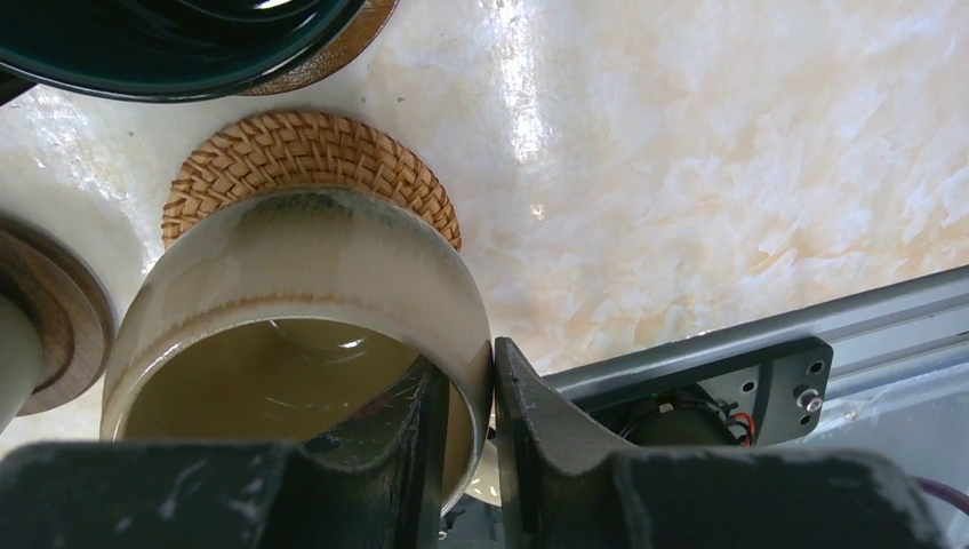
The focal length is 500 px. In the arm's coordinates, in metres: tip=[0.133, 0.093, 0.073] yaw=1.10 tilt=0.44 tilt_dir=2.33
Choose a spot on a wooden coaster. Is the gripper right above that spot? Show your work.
Wooden coaster: pixel (48, 283)
Spot straight below the gripper: (471, 346)
Offset right in the picture ≈ -0.143 m
Offset up in the picture ≈ 0.005 m
Picture right, in the arm's axes = (cos(yaw), sin(yaw)) = (cos(1.10), sin(1.10)) = (0.454, 0.891)
Picture up, in the arm's axes = (-sin(yaw), cos(yaw)) = (-0.891, 0.454)
Move = offset right × picture right + offset up × picture up = -0.143 × (0.454, 0.891) + 0.005 × (-0.891, 0.454) = (-0.069, -0.125) m
Target = tip + move = (0.133, 0.093) + (-0.069, -0.125) = (0.064, -0.032) m
Distance to move = √((-0.069)² + (-0.125)²) = 0.143 m
Lined up (within 0.02 m)? 0.143 ≥ 0.02, so no
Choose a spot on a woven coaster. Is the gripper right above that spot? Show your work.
Woven coaster: pixel (283, 149)
Spot straight below the gripper: (471, 346)
Offset right in the picture ≈ -0.057 m
Offset up in the picture ≈ 0.048 m
Picture right, in the arm's axes = (cos(yaw), sin(yaw)) = (cos(1.10), sin(1.10)) = (0.454, 0.891)
Picture up, in the arm's axes = (-sin(yaw), cos(yaw)) = (-0.891, 0.454)
Move = offset right × picture right + offset up × picture up = -0.057 × (0.454, 0.891) + 0.048 × (-0.891, 0.454) = (-0.069, -0.029) m
Target = tip + move = (0.133, 0.093) + (-0.069, -0.029) = (0.064, 0.064) m
Distance to move = √((-0.069)² + (-0.029)²) = 0.075 m
Lined up (within 0.02 m)? 0.075 ≥ 0.02, so no
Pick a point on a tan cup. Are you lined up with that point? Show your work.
Tan cup: pixel (311, 288)
Spot straight below the gripper: (471, 346)
Offset right in the picture ≈ -0.039 m
Offset up in the picture ≈ 0.034 m
Picture right, in the arm's axes = (cos(yaw), sin(yaw)) = (cos(1.10), sin(1.10)) = (0.454, 0.891)
Picture up, in the arm's axes = (-sin(yaw), cos(yaw)) = (-0.891, 0.454)
Move = offset right × picture right + offset up × picture up = -0.039 × (0.454, 0.891) + 0.034 × (-0.891, 0.454) = (-0.048, -0.019) m
Target = tip + move = (0.133, 0.093) + (-0.048, -0.019) = (0.085, 0.074) m
Distance to move = √((-0.048)² + (-0.019)²) = 0.052 m
Lined up (within 0.02 m)? 0.052 ≥ 0.02, so no
